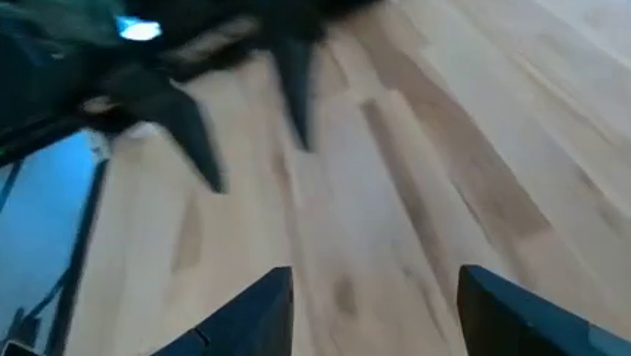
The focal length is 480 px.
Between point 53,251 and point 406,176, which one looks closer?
point 406,176

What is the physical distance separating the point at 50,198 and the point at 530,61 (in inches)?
22.12

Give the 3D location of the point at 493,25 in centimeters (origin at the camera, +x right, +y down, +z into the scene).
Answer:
(18.9, -16.1, 50.6)

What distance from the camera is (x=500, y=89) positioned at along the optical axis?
42.9 centimetres

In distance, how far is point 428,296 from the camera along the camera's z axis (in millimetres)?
311

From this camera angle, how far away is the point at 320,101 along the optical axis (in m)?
0.525

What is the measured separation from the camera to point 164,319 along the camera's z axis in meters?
0.386

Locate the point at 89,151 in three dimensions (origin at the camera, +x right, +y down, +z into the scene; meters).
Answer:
(-0.296, -0.034, 0.641)

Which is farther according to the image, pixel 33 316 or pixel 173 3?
pixel 33 316

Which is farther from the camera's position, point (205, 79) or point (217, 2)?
point (205, 79)

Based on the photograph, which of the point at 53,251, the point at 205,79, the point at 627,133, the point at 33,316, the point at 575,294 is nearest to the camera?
the point at 575,294

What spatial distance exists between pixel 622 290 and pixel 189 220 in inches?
14.18

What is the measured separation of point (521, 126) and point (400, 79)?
149 millimetres

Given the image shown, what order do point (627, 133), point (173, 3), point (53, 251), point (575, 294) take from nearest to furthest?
point (173, 3) → point (575, 294) → point (627, 133) → point (53, 251)

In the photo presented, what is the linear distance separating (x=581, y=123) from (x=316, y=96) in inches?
10.70

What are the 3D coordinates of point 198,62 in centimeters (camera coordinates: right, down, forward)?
(-5.9, -5.8, 24.9)

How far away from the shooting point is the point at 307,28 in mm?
251

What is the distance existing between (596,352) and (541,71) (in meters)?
0.417

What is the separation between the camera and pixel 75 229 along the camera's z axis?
52.7 cm

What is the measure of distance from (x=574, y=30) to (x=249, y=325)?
484 mm

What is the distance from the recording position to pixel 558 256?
0.970ft

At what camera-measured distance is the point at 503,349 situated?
3.17 inches

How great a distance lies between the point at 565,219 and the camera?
12.31 inches
